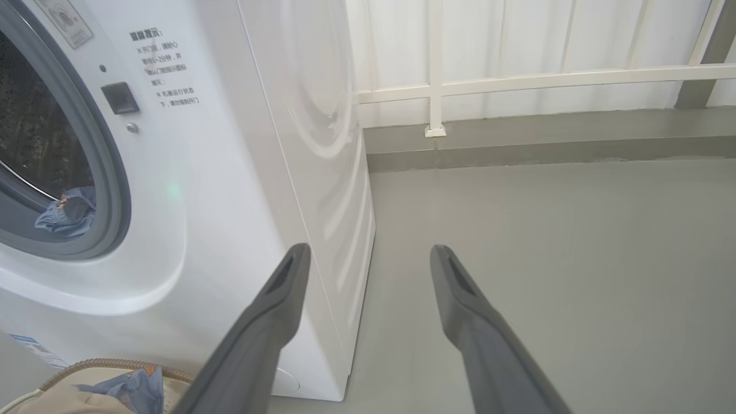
[request] Report the depth value at the white railing at (x=522, y=80). Report lengths in inches.
[reply] 40.4
[request] Tell me the distance from the camera to point (x=644, y=33). Report lengths in inches.
[reply] 35.2
[request] Figure out whether point (x=617, y=377) or point (x=157, y=39) is nearer the camera.
[reply] point (x=157, y=39)
[request] Checking: how far is the white railing at (x=522, y=80) from point (x=446, y=380) in inches?
[reply] 38.0
